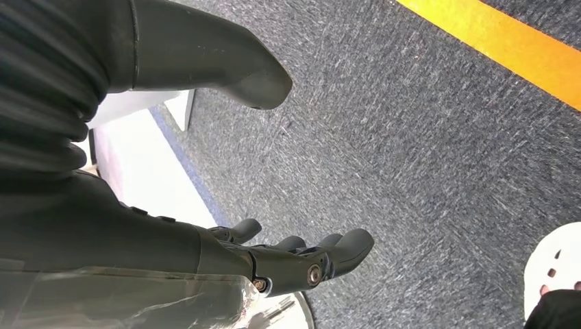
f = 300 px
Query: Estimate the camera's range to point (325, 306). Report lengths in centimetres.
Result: 89.3
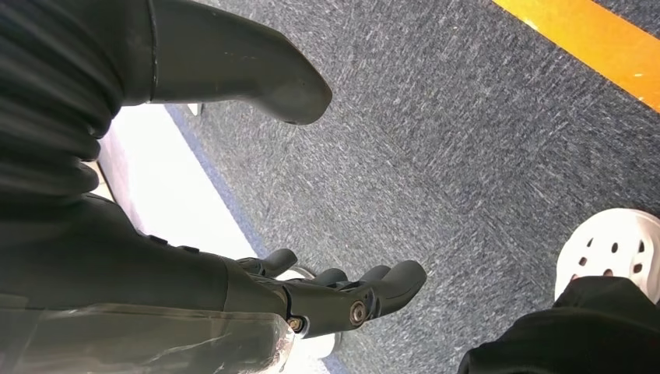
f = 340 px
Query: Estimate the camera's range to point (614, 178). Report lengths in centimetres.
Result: 45.7
